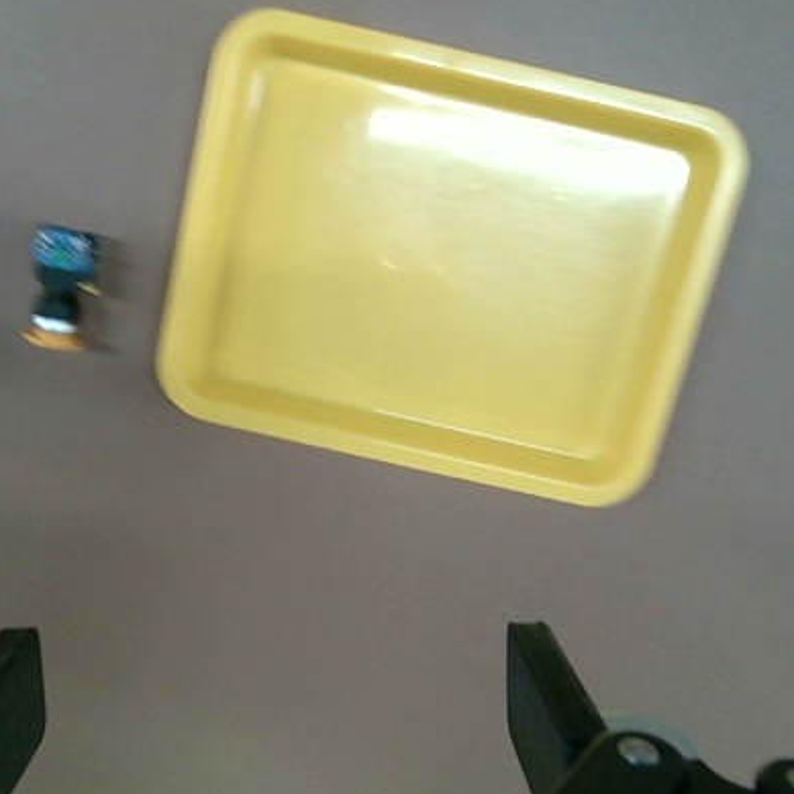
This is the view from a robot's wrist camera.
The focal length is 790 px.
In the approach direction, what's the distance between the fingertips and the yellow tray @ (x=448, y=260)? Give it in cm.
Approximately 37.3 centimetres

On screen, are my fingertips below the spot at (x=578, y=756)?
No

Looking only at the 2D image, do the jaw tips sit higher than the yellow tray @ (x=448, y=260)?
No

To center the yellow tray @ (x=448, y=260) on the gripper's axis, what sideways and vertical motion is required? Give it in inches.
Right 3.7 inches, then up 3.0 inches

